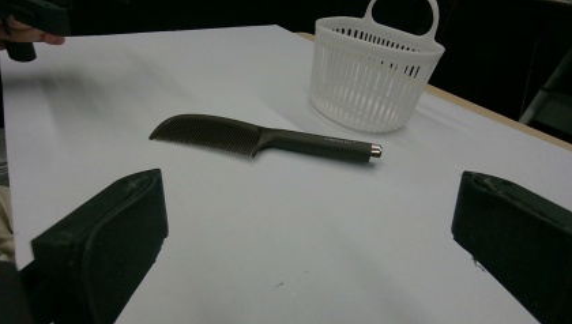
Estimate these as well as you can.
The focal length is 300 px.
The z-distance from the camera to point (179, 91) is 37 centimetres.
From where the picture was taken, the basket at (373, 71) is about 29 centimetres away.
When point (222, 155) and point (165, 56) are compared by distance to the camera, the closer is point (222, 155).
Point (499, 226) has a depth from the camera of 7 centimetres.
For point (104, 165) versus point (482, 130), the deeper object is point (482, 130).
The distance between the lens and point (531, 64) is 148 centimetres.
